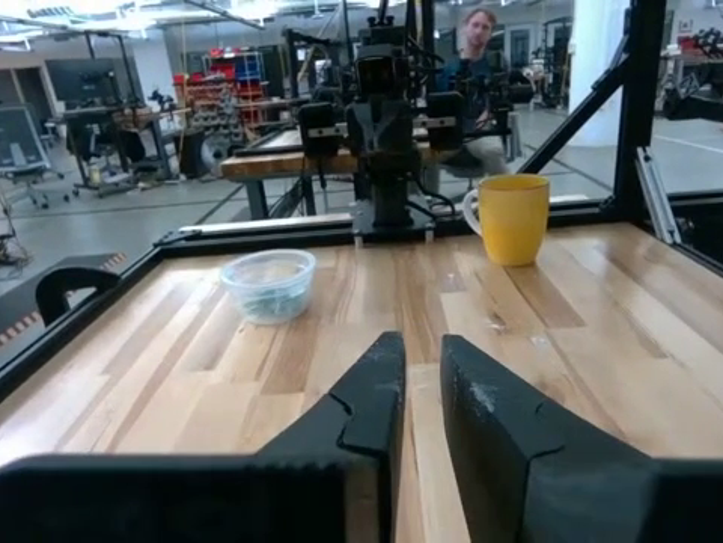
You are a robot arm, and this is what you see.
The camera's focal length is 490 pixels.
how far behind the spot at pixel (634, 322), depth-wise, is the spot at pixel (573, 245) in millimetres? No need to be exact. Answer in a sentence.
Taking the spot at pixel (634, 322) as the reference, the spot at pixel (573, 245) is farther away by 199 mm.

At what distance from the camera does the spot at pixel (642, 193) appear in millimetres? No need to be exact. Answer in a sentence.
The distance from the camera to the spot at pixel (642, 193) is 693 mm.

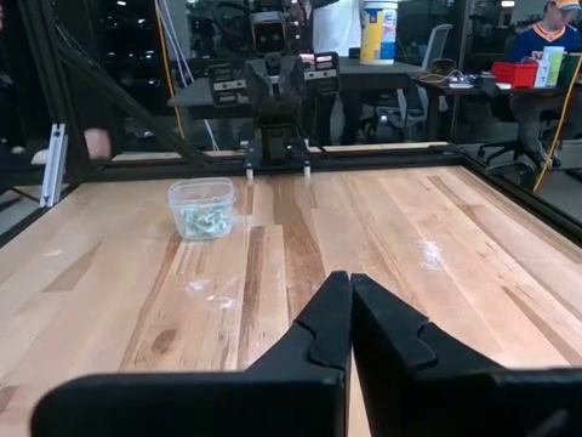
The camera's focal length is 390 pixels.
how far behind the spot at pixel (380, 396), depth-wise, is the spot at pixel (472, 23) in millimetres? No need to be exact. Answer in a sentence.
Taking the spot at pixel (380, 396) as the reference, the spot at pixel (472, 23) is farther away by 2991 mm.

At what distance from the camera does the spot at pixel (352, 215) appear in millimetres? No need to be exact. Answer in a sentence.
The distance from the camera to the spot at pixel (352, 215) is 570 mm.

